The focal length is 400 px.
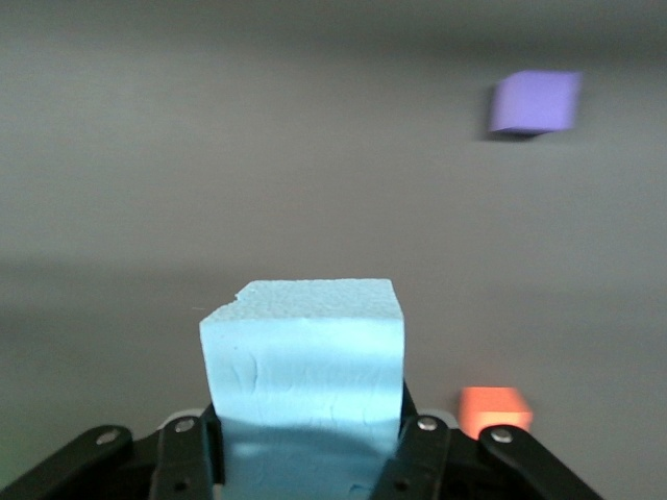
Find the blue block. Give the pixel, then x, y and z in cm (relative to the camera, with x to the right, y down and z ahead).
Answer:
(304, 349), at (-0.9, 2.9, 11.7)

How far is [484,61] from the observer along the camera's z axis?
490mm

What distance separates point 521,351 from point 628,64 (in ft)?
1.268

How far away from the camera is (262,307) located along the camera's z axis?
0.129 metres

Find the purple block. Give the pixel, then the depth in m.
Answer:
(535, 102), 0.442 m

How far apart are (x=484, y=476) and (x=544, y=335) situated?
52.3cm

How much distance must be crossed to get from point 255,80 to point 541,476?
1.703 feet

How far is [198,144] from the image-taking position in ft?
1.738

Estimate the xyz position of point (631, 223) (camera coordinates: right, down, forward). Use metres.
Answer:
(0.383, -0.037, 0.519)

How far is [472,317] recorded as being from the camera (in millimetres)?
556

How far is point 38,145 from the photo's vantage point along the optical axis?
542mm

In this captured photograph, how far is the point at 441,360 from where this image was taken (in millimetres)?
571

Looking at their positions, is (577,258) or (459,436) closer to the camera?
(459,436)

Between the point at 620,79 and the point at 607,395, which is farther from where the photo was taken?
the point at 607,395

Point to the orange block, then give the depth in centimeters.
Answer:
(494,408), 53.2 centimeters

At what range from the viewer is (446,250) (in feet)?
1.769

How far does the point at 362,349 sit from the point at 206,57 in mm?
507

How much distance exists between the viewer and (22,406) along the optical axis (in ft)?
2.052

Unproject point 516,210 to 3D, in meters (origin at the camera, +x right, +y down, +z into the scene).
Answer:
(0.235, -0.053, 0.524)

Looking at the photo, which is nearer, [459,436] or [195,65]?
[459,436]
